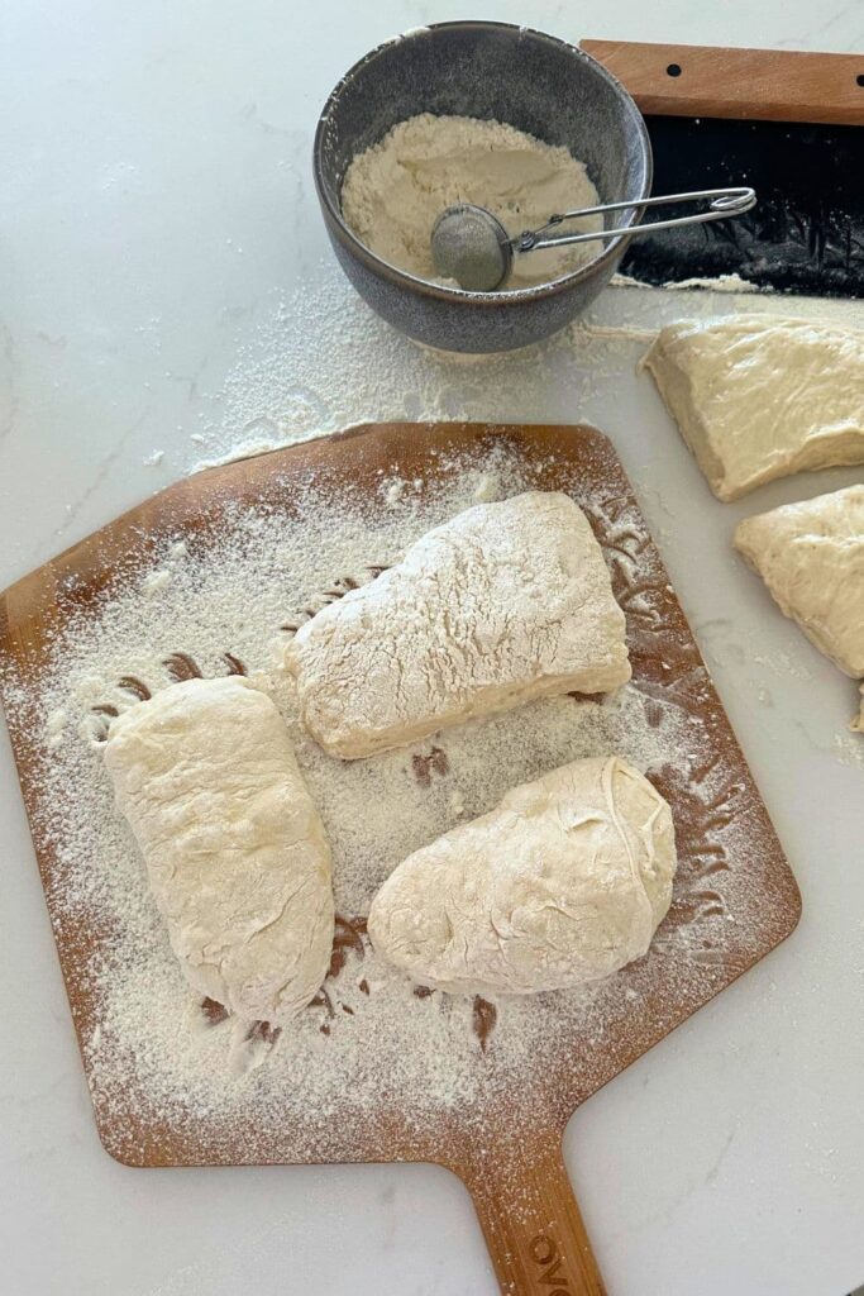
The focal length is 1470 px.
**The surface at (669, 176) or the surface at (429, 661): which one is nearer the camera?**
the surface at (429, 661)

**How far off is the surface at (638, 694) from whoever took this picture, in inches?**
26.0 inches

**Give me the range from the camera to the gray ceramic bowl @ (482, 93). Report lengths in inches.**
26.6 inches

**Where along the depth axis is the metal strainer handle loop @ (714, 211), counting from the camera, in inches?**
25.7 inches

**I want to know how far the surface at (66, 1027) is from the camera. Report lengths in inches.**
24.6 inches

